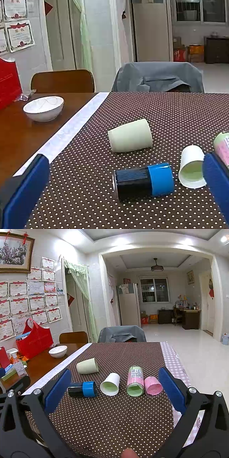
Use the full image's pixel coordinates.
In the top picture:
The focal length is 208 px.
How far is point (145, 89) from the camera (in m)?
1.146
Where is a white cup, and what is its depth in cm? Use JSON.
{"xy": [191, 167], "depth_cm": 39.5}
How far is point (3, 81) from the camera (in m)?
0.938
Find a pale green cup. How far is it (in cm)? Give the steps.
Pixel: (130, 135)
Edge pixels: (109, 141), (151, 132)
Apparent span = √((151 − 109)² + (141 − 132)²) = 43 px
True span ≈ 11.0 cm
Depth = focal length × true span ÷ apparent span = 208 × 11.0 ÷ 43 = 53.2 cm
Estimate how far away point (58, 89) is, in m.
1.224
